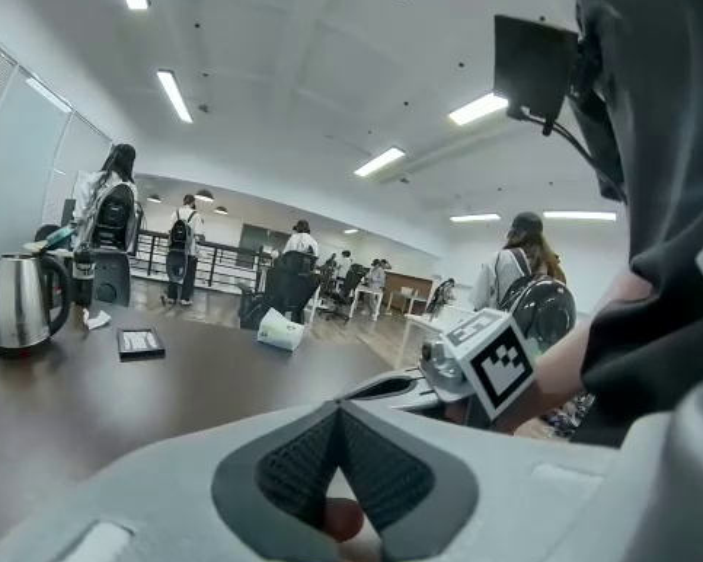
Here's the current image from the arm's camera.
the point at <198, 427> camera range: 28 centimeters
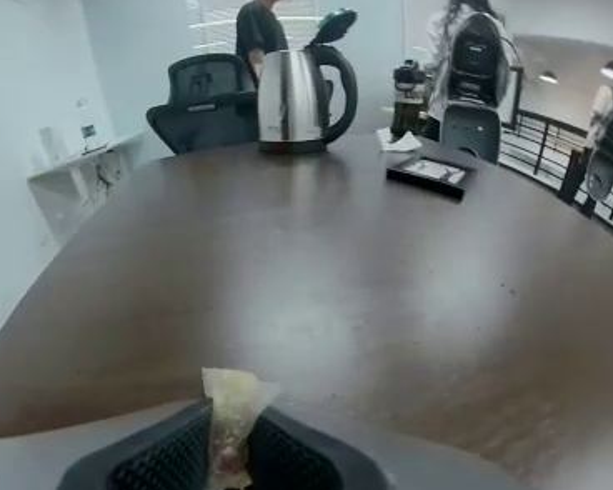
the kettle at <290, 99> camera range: 49 centimeters
